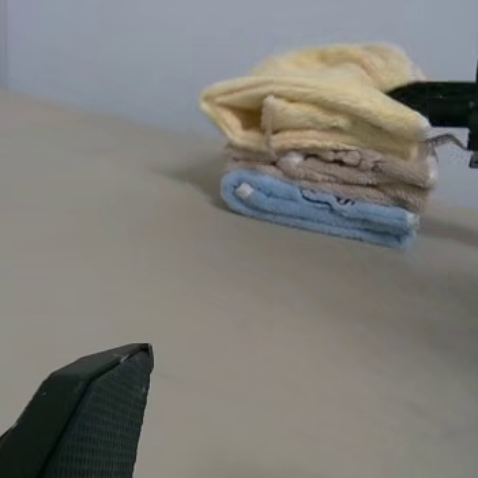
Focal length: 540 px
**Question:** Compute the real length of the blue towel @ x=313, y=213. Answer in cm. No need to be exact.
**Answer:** 15 centimetres.

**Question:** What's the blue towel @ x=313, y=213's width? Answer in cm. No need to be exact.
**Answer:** 3 centimetres.

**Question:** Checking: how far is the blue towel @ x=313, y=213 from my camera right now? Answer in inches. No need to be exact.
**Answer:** 15 inches.

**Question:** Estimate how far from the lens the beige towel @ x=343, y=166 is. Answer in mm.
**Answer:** 383 millimetres.

